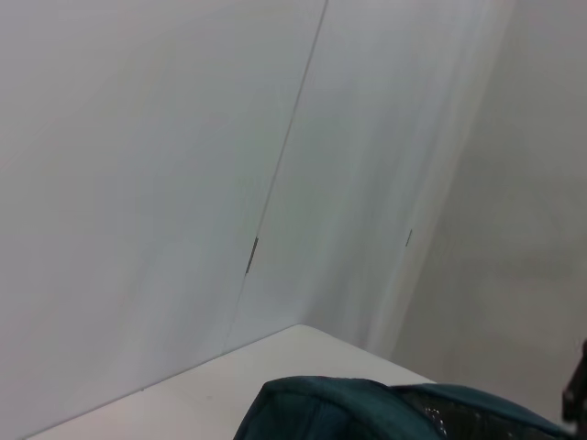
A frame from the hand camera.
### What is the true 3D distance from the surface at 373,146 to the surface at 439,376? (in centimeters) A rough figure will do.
102 cm

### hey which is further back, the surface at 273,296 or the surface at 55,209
the surface at 273,296

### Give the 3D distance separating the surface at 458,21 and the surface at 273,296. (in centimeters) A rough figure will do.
64 cm

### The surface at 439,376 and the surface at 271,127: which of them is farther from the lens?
the surface at 439,376

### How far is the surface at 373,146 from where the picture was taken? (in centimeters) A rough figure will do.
85 cm

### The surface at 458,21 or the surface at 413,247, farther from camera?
the surface at 413,247

